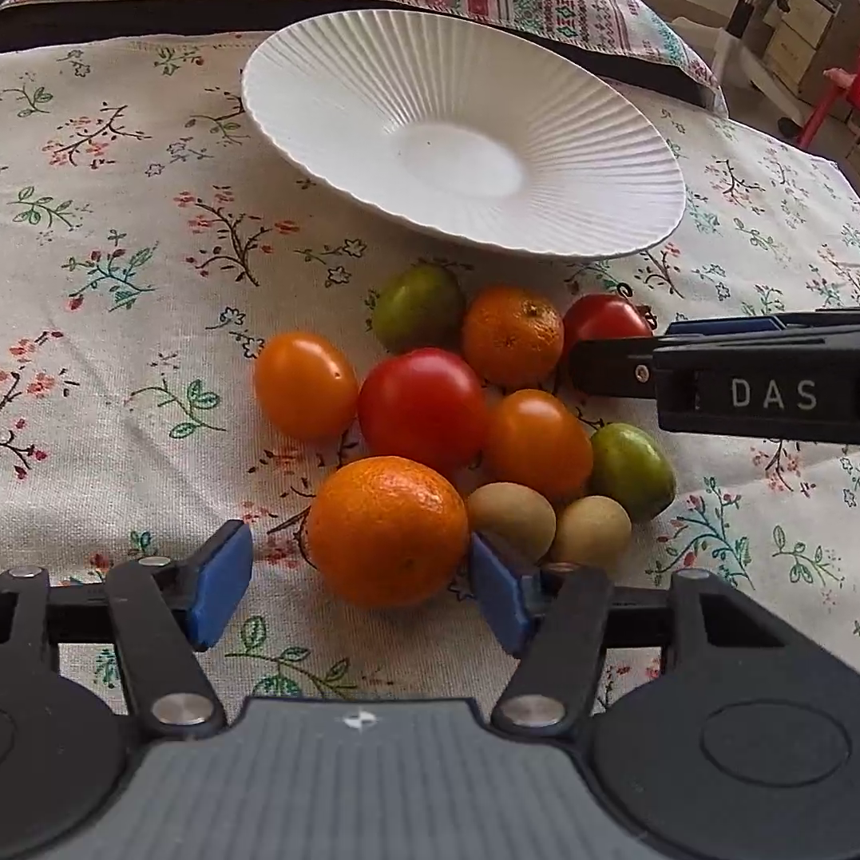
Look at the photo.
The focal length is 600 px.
> Tell me the distance from the viewpoint to the white ribbed plate @ x=458, y=128. Answer in m.
~0.293 meters
> How wide is the big orange @ x=387, y=529, for grasping purposes? Answer in m.
~0.042 meters
> Tell me how far it is between the floral cloth @ x=50, y=262 and the white ribbed plate @ x=458, y=128. Answer in m.
~0.215 meters
